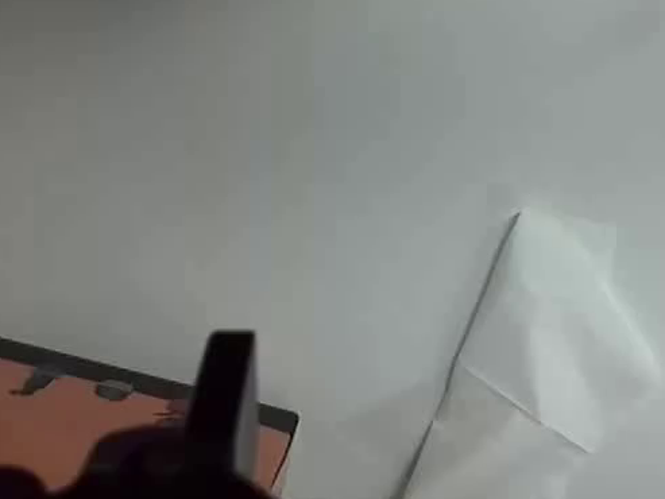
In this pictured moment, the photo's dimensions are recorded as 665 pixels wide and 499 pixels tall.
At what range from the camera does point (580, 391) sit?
66.2 centimetres

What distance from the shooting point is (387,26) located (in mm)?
633

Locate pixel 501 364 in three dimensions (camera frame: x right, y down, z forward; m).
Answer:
(0.113, 0.078, 0.662)

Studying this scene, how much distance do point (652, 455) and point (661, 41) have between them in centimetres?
27.8

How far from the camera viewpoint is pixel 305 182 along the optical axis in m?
0.661

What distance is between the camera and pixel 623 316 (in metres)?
0.654

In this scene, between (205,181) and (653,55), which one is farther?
(205,181)

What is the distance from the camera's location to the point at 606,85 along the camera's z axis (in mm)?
627

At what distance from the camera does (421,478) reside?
2.263ft

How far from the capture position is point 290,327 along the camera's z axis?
2.243 ft

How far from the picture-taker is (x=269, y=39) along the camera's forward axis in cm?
64.3

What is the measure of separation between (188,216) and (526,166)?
0.750 ft

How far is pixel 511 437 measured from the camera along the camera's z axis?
671 mm

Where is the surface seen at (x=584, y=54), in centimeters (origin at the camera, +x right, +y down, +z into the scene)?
(15.9, -12.3, 62.4)

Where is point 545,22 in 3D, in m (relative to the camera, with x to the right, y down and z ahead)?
(0.134, -0.143, 0.622)

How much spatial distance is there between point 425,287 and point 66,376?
0.250 m

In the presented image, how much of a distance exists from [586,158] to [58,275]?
0.367 meters

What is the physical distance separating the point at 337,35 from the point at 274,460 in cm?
27.4

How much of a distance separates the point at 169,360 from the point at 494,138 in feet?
0.894

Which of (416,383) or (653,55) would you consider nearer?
(653,55)

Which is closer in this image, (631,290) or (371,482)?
(631,290)
